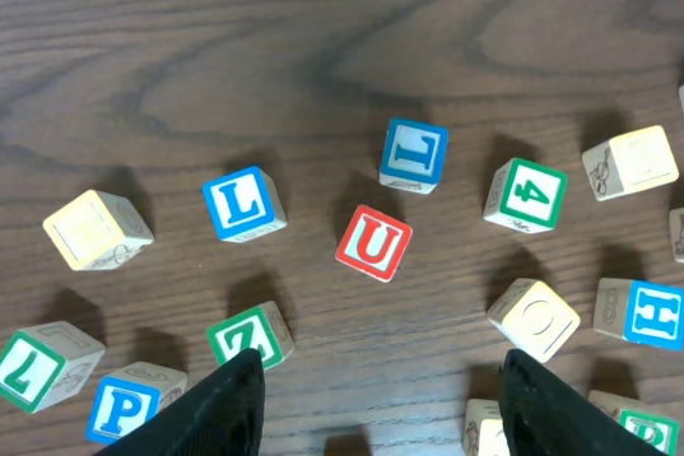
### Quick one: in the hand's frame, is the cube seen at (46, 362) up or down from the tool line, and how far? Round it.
Move the gripper 7cm down.

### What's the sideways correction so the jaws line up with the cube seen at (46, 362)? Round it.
It comes to 16cm left.

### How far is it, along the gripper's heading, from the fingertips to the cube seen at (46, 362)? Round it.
8cm forward.

